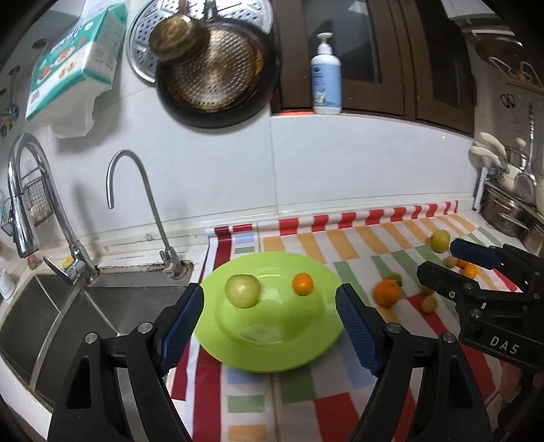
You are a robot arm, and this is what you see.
Judging by eye, the soap bottle at pixel [325, 78] is 31.8 cm from the camera.
Judging by eye, the lime green plate at pixel [292, 350] is 21.3 cm from the camera.
Judging by eye, the green apple at pixel [242, 291] is 26.9 cm from the camera.
Judging by eye, the small orange at pixel [303, 284] is 28.8 cm from the camera.
Judging by eye, the point at [214, 299] is 29.2 cm from the camera.
Judging by eye, the point at [394, 204] is 45.5 cm from the camera.
